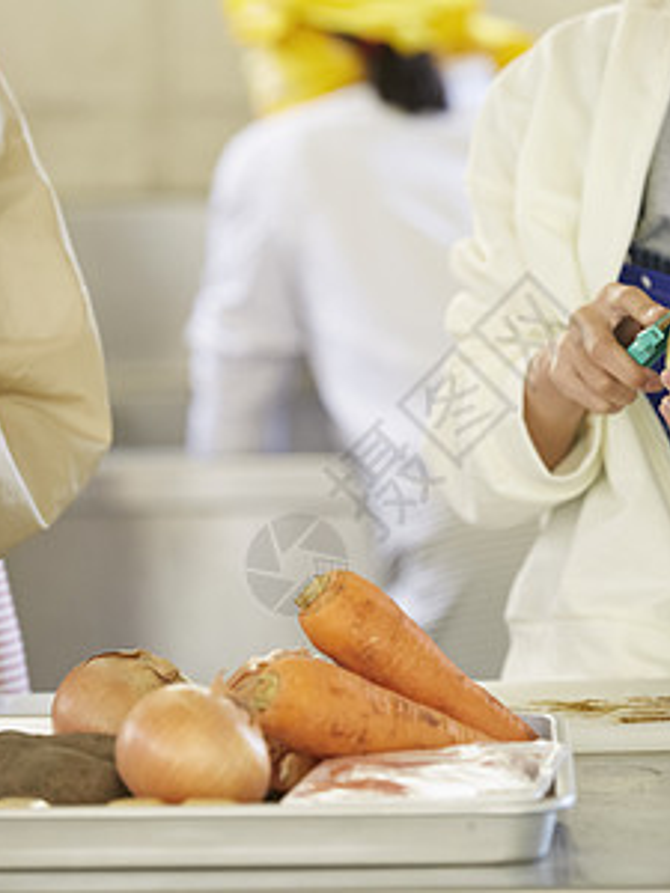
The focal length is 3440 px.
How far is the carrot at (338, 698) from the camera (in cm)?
190.3
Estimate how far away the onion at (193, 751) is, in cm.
181.5
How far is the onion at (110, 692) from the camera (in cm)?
193.0
